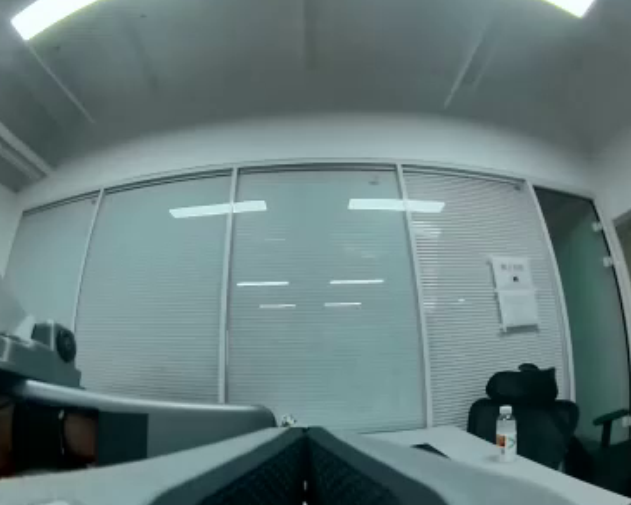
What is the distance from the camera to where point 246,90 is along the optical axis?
2.15 metres

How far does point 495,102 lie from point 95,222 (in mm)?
3657

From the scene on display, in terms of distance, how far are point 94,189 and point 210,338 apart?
1645mm

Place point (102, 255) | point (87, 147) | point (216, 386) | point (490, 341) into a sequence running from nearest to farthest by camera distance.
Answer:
point (216, 386)
point (490, 341)
point (102, 255)
point (87, 147)

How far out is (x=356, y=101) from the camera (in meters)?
2.11

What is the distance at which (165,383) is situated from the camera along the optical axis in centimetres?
124.6

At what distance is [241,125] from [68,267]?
173.0 cm

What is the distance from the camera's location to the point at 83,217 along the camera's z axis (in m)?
1.71

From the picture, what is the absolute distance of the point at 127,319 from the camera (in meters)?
1.39

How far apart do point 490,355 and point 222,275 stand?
1.70m

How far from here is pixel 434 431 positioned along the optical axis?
1063 mm

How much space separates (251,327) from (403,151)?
1.65 metres

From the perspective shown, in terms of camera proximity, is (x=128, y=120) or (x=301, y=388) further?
(x=128, y=120)

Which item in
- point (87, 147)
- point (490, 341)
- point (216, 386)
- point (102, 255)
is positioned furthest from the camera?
point (87, 147)

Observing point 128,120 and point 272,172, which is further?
point 128,120

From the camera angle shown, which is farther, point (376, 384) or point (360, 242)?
point (360, 242)

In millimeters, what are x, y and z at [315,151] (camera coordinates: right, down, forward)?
(2, -737, 1882)

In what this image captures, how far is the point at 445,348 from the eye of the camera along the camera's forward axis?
4.431 feet

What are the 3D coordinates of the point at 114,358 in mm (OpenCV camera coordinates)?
(-1253, 619, 1287)

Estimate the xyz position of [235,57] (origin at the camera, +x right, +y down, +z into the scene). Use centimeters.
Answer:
(-77.3, -198.5, 233.8)

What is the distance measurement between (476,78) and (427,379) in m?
2.45

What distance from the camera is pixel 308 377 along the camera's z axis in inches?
50.62

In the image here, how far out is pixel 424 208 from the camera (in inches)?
68.01
